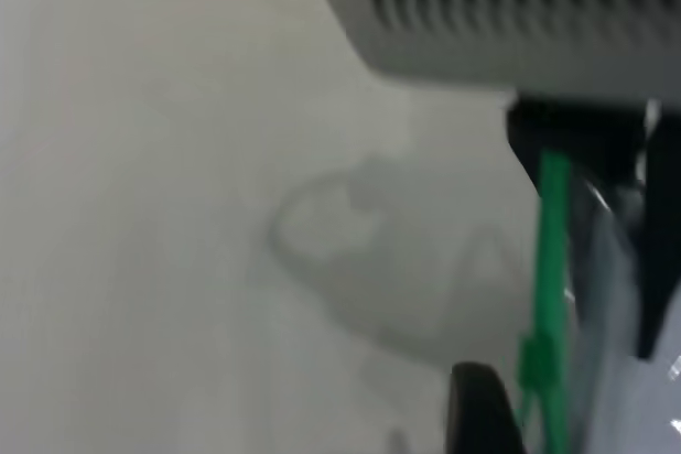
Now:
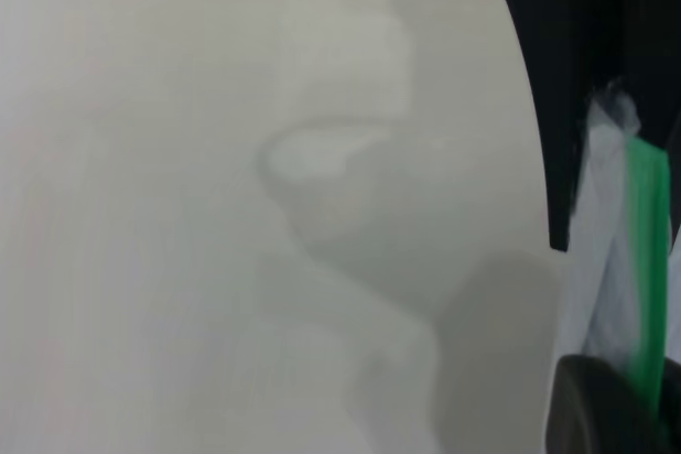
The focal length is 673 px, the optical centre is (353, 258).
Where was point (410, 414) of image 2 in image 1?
[366, 418]
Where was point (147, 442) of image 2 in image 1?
out of view
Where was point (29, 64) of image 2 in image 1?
out of view
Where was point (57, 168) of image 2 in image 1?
out of view
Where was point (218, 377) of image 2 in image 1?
[163, 389]
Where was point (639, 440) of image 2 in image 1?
on the gripper
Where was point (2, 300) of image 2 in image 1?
out of view
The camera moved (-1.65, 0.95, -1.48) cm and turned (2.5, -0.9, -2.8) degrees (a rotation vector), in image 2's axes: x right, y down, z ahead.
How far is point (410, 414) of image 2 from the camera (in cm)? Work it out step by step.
Same point in image 1: (366, 418)
Lens distortion: small
Without the rotation = (366, 418) rotated by (-2.5, 0.9, 2.8) degrees = (368, 450)
Disparity in x = 368 - 410 = -42 px
Pixels from centre = 368 - 353 = 15 px
Depth = (focal length · move right - pixels from centre · move ahead) / disparity = (673 · (-1.65) - 15 · (-1.48)) / (-42) = (-1110.45 - (-22.2)) / (-42) = -1088.25 / (-42) = 25.9 cm
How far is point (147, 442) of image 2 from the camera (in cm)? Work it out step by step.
Same point in image 1: out of view, so can't triangulate
Depth by eye ≈ 25.9 cm
